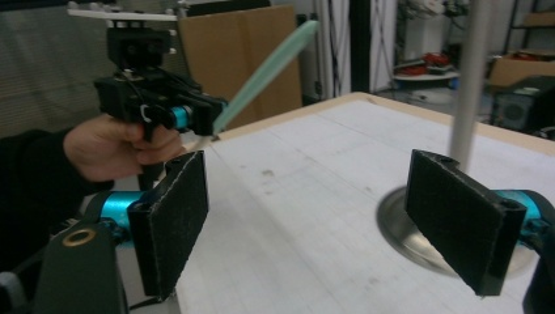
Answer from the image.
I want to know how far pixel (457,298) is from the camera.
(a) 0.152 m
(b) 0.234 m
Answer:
(b)
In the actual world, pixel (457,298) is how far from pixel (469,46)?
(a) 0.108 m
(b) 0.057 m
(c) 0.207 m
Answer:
(c)
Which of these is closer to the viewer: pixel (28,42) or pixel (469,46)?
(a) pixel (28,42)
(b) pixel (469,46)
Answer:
(b)
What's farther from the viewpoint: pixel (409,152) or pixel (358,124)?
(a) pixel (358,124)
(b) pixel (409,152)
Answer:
(a)
